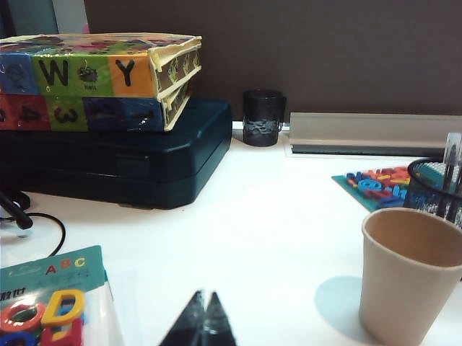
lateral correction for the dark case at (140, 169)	4.6 inches to the left.
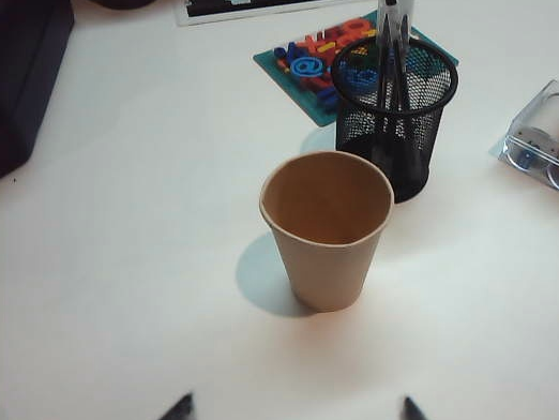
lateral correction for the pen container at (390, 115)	1.5 inches to the right.
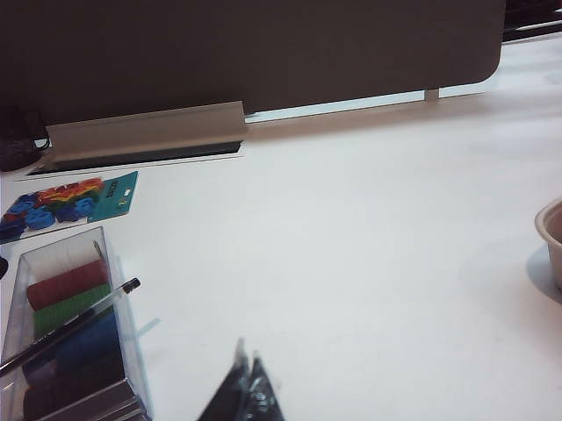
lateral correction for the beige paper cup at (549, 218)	7.6 inches to the right.
